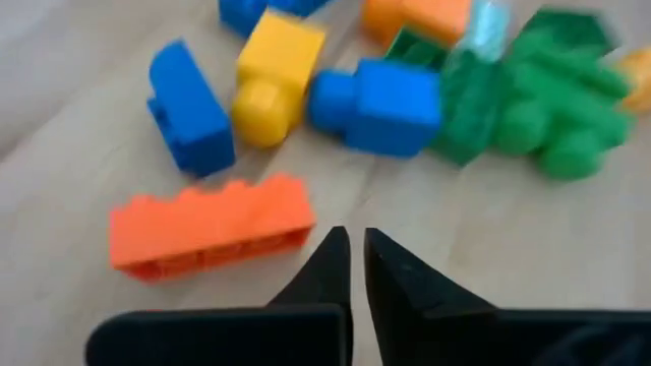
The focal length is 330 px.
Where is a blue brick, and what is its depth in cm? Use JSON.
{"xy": [193, 122], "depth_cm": 12.5}
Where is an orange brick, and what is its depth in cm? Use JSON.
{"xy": [179, 235], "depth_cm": 10.5}
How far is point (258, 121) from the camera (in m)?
0.142
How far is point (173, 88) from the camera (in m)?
0.129
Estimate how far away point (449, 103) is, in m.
0.168
